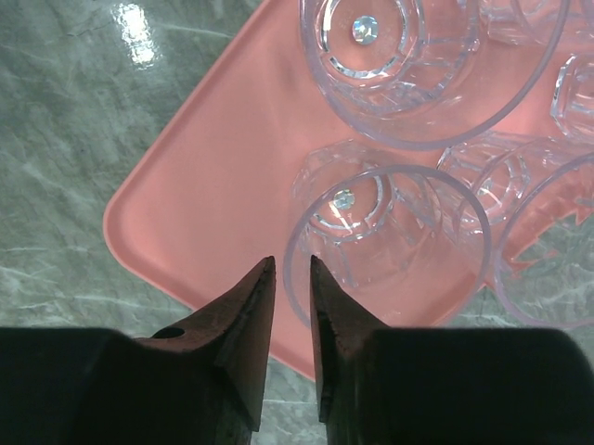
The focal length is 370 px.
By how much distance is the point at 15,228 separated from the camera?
21.6 cm

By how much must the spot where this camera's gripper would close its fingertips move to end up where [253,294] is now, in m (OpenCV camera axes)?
(-0.009, 0.002, -0.048)

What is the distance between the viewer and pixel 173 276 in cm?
23.5

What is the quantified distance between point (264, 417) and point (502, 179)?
0.850 ft

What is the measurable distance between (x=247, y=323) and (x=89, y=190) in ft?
0.577

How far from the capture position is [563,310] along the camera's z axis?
0.288 meters

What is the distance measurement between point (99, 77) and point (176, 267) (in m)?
0.117

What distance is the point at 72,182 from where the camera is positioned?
0.683 feet

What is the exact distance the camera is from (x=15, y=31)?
0.578 ft

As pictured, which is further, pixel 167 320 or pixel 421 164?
pixel 167 320

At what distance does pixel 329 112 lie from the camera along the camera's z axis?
0.205 m

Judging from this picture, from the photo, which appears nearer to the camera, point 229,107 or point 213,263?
point 229,107

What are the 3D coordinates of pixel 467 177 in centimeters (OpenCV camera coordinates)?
(10.3, -2.7, 22.9)

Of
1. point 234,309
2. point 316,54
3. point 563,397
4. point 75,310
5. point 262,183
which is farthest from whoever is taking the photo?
point 75,310

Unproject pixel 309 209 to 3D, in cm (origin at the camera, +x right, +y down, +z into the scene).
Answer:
(0.3, -0.7, 22.8)

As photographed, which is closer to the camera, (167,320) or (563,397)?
(563,397)

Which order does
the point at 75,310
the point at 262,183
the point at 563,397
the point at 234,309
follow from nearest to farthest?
1. the point at 563,397
2. the point at 234,309
3. the point at 262,183
4. the point at 75,310

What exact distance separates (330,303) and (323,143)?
135mm

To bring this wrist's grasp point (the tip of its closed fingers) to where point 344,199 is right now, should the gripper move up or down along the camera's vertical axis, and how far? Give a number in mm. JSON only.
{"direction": "up", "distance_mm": 31}

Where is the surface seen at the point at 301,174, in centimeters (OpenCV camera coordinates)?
(-0.2, -2.7, 21.8)

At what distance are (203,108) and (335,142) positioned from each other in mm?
76

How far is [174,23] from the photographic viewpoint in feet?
0.595

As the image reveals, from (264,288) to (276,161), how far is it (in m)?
0.118

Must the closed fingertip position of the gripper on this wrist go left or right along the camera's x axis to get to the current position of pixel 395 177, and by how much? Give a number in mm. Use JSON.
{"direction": "right", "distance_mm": 62}

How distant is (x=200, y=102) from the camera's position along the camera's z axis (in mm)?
195

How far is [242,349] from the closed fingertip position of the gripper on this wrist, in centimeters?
7.7

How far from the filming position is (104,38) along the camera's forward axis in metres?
0.181
